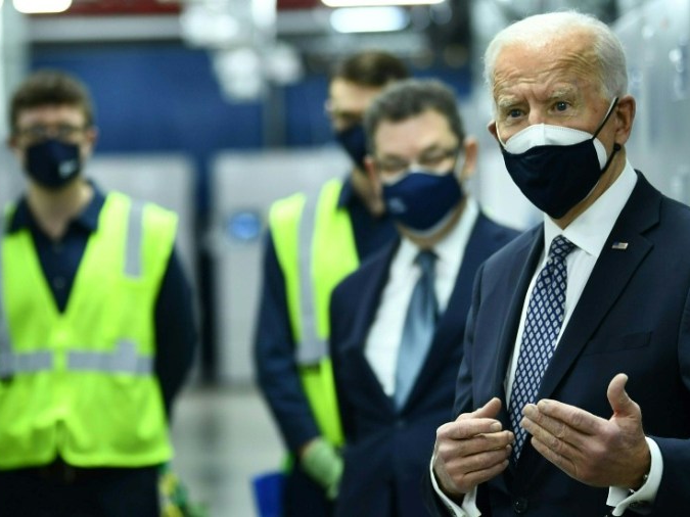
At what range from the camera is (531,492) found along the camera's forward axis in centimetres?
214

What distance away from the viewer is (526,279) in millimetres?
2326

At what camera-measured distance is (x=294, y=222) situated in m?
4.25

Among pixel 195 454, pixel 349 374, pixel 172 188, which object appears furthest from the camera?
pixel 172 188

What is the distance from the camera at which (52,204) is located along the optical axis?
4331 millimetres

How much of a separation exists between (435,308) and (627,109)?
3.79 ft

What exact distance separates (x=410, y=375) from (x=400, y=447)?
165mm

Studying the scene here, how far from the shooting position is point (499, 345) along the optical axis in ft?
7.49

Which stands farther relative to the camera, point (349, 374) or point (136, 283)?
point (136, 283)

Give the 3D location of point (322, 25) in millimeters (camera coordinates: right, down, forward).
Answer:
(-260, -2706, 16537)

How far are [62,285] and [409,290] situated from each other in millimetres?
1304

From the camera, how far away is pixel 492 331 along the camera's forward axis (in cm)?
234

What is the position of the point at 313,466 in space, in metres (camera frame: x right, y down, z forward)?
(-0.09, 0.57, 3.88)

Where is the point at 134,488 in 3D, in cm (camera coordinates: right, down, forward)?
(-60, 66, 409)

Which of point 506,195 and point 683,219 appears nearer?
point 683,219

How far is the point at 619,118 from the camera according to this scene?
219cm

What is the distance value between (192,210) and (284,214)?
11558 mm

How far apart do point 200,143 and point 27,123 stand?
12.9 m

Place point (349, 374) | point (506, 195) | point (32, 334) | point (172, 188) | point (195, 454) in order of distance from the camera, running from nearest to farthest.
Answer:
1. point (349, 374)
2. point (32, 334)
3. point (506, 195)
4. point (195, 454)
5. point (172, 188)

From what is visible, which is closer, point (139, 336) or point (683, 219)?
point (683, 219)

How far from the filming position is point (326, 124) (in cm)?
1730

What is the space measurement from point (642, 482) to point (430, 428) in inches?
50.6

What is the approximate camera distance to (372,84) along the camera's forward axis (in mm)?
4362
